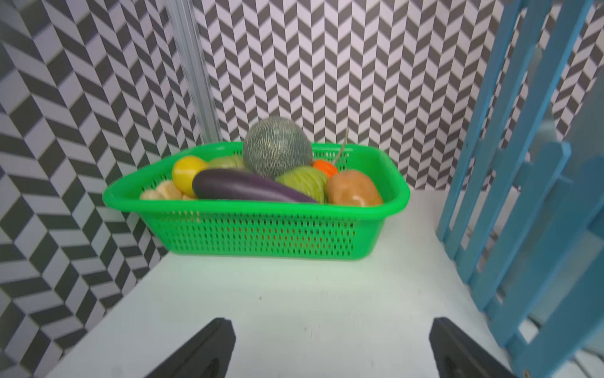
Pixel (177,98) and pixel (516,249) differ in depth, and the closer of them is pixel (516,249).
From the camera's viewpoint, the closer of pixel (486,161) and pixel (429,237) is pixel (486,161).
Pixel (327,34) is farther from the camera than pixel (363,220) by 0.151 m.
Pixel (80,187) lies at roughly 0.253 m from the camera.
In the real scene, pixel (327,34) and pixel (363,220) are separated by 0.338 m, point to point.
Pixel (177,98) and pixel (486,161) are 0.500 m apart.
